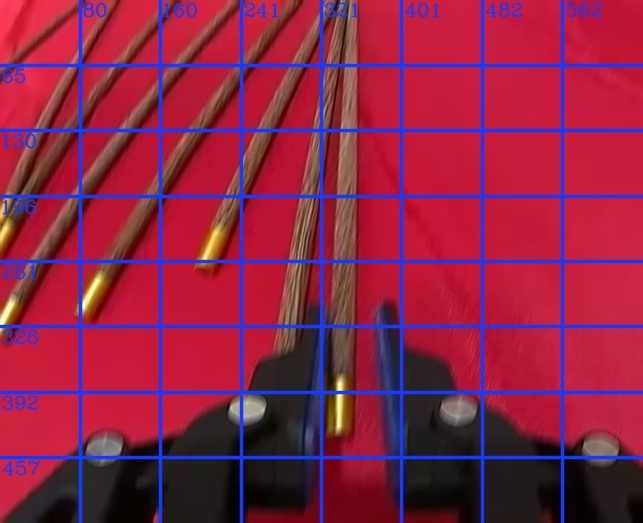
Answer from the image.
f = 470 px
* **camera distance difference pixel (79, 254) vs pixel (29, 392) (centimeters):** 3.1
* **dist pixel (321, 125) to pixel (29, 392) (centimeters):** 15.0
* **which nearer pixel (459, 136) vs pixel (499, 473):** pixel (499, 473)
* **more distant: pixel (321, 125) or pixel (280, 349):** pixel (321, 125)
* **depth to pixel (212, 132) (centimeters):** 19.2
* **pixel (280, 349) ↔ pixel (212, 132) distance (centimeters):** 10.7
